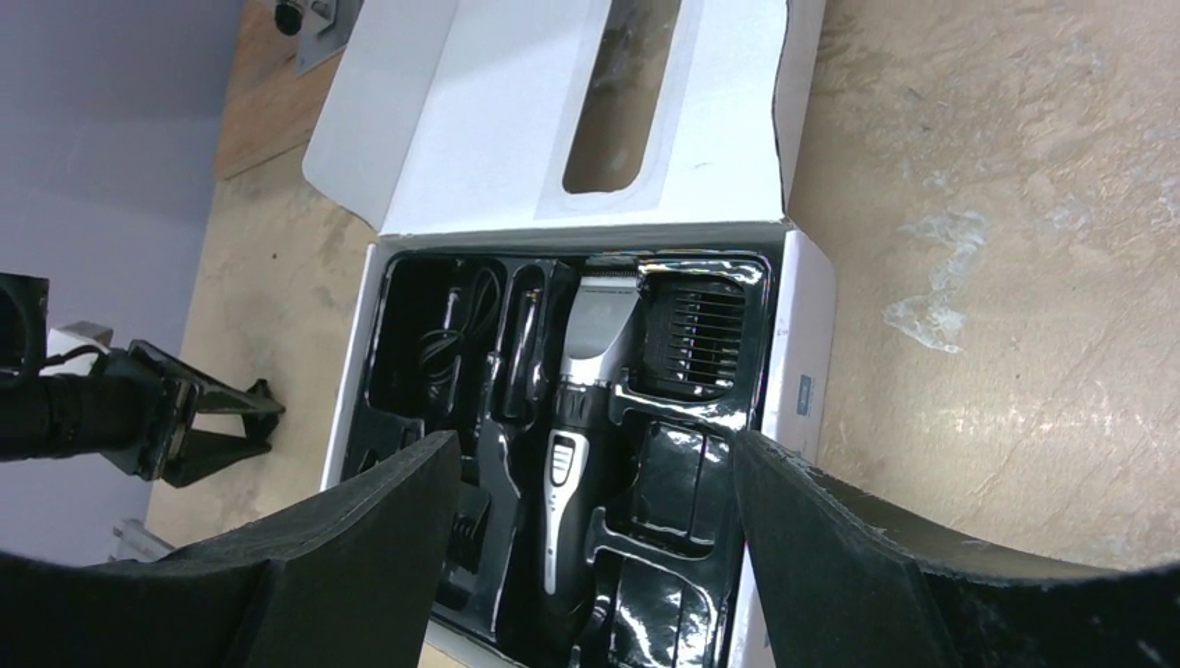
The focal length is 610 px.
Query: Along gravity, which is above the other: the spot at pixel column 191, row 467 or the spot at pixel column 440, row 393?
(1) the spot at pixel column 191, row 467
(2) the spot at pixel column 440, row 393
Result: 1
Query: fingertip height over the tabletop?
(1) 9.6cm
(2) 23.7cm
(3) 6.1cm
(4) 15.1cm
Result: 4
